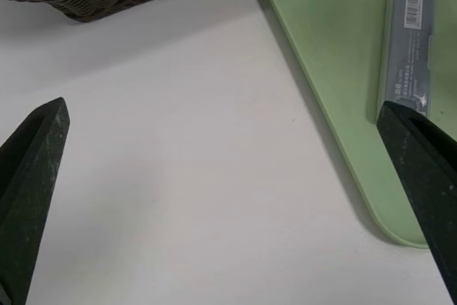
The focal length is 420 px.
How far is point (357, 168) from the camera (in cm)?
31.3
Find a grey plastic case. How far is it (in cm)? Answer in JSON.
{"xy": [406, 46], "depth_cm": 32.5}
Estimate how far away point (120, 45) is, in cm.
36.4
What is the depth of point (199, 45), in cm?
35.8
